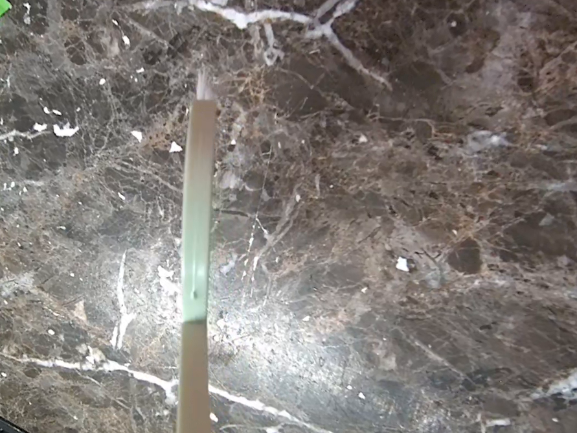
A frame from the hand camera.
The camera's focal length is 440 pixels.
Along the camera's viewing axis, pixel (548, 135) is 24.4 centimeters out.
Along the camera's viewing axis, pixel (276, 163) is 26.6 centimeters out.
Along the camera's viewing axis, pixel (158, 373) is 29.7 centimeters out.
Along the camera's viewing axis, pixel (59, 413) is 31.8 centimeters out.
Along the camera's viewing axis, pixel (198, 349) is 10.7 centimeters out.
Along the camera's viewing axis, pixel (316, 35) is 25.5 centimeters out.
